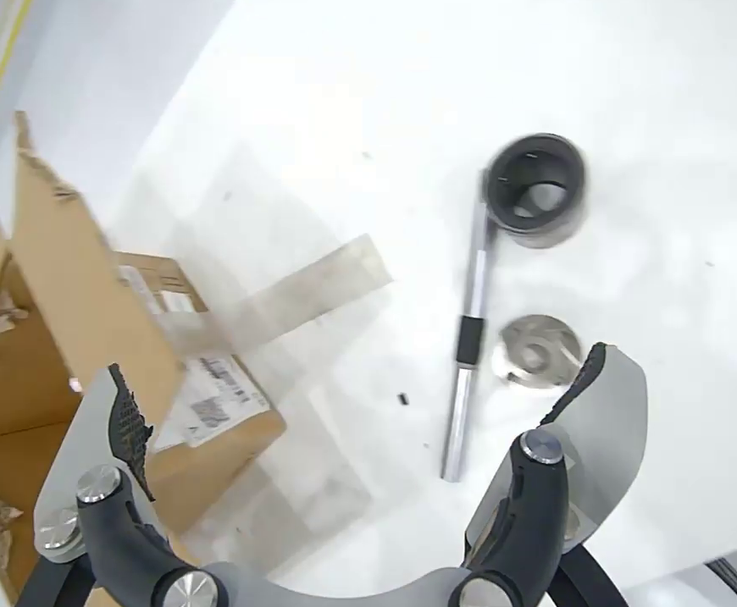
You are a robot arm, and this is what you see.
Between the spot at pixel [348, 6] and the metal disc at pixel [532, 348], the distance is 32.4 centimeters.
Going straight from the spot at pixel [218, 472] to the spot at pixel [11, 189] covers 264.1 centimeters.
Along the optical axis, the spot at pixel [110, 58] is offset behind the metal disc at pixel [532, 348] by 136.7 centimeters.
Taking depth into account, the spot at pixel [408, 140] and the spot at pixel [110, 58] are 190.9 centimeters apart.
